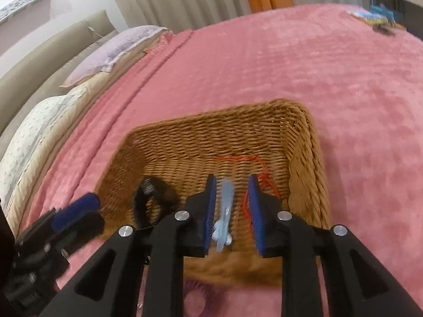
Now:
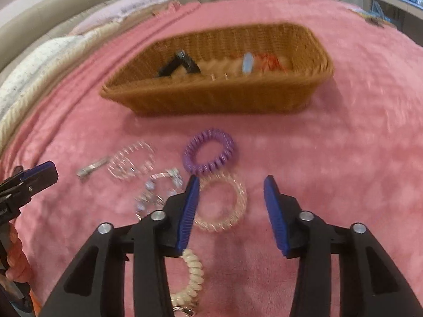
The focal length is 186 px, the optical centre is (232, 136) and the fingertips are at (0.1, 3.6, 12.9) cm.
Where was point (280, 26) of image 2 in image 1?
[271, 107]
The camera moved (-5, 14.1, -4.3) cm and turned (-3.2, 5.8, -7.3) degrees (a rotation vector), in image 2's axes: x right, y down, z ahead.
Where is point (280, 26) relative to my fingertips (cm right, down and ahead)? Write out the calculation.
In image 1: (271, 107)
Lens distortion: too large to triangulate
Depth by eye ≈ 25.7 cm
Right of the camera ≈ 7.9 cm
Down from the camera ≈ -18.0 cm
From the fingertips = (right, down, depth) − fingertips = (7.9, -18.0, 25.7) − (0.1, 3.6, 12.9) = (7.8, -21.6, 12.8) cm
Between the fingers? no
